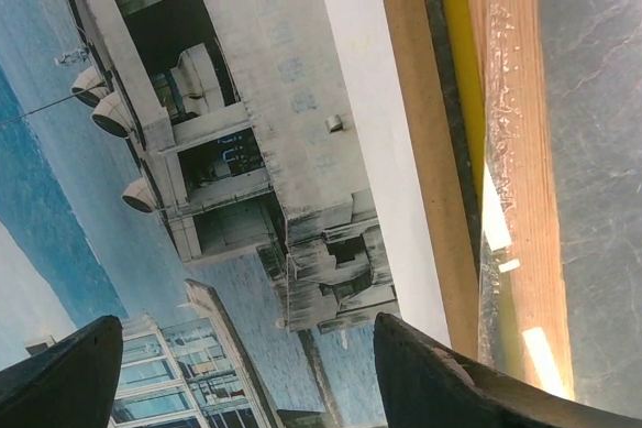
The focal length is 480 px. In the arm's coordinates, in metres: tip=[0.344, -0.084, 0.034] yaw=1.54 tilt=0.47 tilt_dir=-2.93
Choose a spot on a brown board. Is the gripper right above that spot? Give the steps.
Brown board: pixel (428, 165)
Spot straight below the gripper: (252, 294)
Gap right in the image ≈ 0.054 m
Gap up in the image ≈ 0.047 m
Image right, in the arm's axes = (cos(yaw), sin(yaw)) = (cos(1.54), sin(1.54)) = (0.031, 1.000)
Image up, in the arm's axes = (-sin(yaw), cos(yaw)) = (-1.000, 0.031)
Move = gap right × image right + gap up × image up = 0.054 × (0.031, 1.000) + 0.047 × (-1.000, 0.031) = (-0.045, 0.055) m
Goal = tip + move = (0.344, -0.084) + (-0.045, 0.055) = (0.299, -0.029) m
Length of the move = √((-0.045)² + 0.055²) = 0.071 m
Lined up (within 0.02 m)? 0.071 ≥ 0.02, so no
